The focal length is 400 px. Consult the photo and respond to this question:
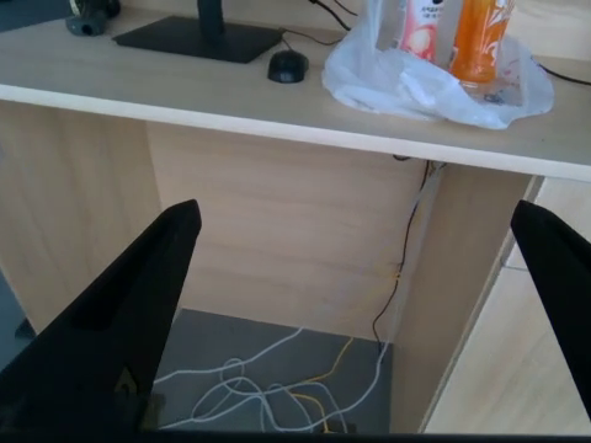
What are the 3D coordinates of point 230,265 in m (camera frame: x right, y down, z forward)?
(-0.197, 0.141, 1.305)

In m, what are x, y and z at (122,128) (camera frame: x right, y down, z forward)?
(-0.388, -0.210, 0.968)

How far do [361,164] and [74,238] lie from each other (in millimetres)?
660

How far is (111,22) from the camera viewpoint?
788 millimetres

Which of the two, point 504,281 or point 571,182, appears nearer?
point 571,182

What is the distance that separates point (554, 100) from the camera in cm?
57.2

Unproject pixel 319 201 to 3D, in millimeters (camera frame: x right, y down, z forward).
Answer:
(70, -51, 1093)

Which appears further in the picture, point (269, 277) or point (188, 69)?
point (269, 277)

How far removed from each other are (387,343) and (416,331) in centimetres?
39.6

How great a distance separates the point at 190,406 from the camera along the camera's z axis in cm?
121.3

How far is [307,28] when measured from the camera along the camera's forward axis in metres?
0.849

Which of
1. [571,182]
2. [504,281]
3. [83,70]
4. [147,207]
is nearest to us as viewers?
[571,182]

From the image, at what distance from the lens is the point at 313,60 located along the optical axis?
66.8cm

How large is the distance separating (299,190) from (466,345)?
1.983 ft

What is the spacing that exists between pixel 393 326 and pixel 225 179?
0.696 m

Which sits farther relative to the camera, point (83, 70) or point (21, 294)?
point (21, 294)

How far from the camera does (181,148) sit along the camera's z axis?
3.539 ft

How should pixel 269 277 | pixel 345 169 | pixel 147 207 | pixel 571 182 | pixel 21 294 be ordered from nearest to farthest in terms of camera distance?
pixel 571 182, pixel 21 294, pixel 345 169, pixel 147 207, pixel 269 277

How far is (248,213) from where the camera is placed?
1166mm

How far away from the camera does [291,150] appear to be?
101.9 cm

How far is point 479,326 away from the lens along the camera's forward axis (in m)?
0.576

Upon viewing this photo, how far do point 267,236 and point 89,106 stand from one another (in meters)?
0.745

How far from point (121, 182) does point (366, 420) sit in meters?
0.927
